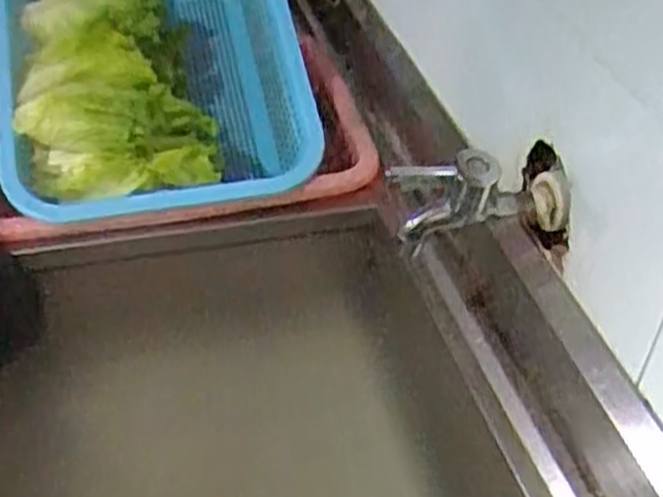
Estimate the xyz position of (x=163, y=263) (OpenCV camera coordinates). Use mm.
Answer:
(-161, 14, 778)

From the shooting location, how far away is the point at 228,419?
2.856 feet

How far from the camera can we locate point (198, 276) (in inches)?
31.37

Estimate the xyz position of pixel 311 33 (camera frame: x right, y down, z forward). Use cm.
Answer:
(-2.6, -28.1, 107.2)

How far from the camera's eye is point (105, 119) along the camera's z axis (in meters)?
0.72

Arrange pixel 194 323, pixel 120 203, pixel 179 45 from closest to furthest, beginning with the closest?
1. pixel 120 203
2. pixel 194 323
3. pixel 179 45

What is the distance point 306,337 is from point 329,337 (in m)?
0.02

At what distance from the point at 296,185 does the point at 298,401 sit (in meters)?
0.24

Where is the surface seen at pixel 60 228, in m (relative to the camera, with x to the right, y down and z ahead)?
(-0.241, -0.018, 0.719)

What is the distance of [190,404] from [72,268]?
0.21 meters

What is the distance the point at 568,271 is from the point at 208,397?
44.7 cm

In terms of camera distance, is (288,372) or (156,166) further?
(288,372)

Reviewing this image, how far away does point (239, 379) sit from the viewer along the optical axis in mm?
860

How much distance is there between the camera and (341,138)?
2.752 feet

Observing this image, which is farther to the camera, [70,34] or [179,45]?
[179,45]

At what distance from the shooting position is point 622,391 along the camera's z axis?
0.50 metres

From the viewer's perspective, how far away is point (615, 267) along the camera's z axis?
53.7 centimetres

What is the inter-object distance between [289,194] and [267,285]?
10.2 cm

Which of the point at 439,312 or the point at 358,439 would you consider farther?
the point at 358,439

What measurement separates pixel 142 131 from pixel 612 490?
47.7cm

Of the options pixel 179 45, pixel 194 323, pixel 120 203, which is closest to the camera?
pixel 120 203

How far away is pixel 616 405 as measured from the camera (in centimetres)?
49.4

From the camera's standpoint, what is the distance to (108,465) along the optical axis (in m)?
0.86
